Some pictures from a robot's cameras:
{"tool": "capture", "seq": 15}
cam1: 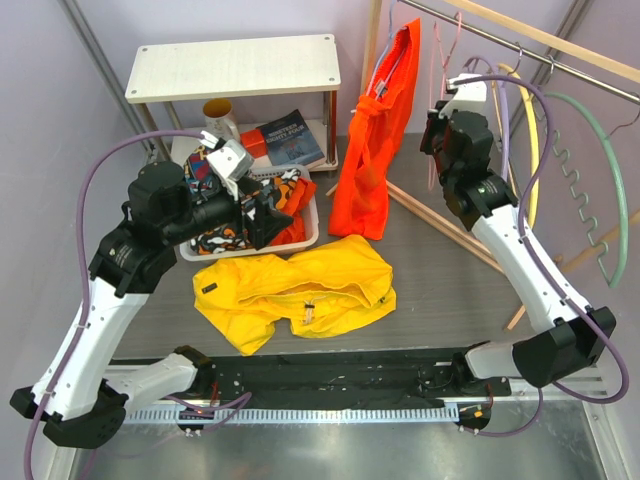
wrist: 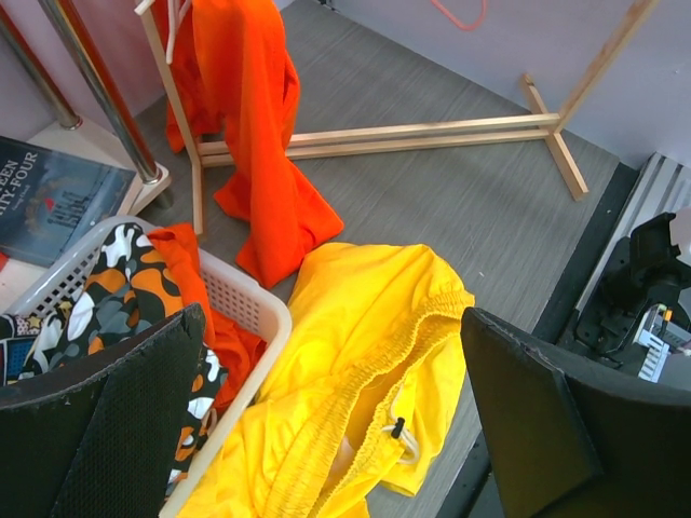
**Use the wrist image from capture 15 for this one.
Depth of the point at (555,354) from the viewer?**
approx. 0.097 meters

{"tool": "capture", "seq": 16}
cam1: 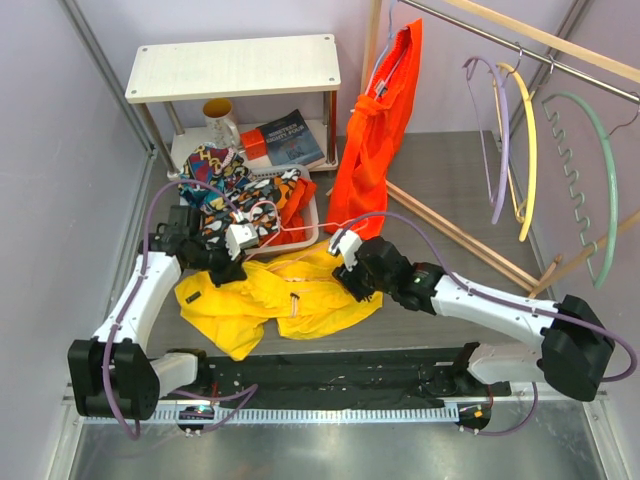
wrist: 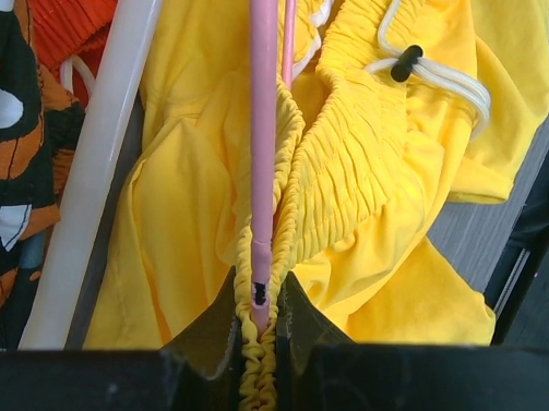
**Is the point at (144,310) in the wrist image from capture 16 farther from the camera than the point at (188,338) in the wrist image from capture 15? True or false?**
true

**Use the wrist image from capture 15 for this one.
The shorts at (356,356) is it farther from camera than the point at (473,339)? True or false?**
true

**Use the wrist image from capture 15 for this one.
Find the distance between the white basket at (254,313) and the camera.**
approx. 0.485 meters

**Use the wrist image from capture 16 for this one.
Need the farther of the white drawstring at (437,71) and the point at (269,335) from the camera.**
the white drawstring at (437,71)

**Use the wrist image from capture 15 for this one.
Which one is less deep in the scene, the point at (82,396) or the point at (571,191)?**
the point at (82,396)

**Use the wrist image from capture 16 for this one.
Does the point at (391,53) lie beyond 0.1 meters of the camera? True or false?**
true

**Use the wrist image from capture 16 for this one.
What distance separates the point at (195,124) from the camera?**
approx. 0.194 meters

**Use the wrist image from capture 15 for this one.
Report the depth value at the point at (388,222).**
approx. 0.637 meters

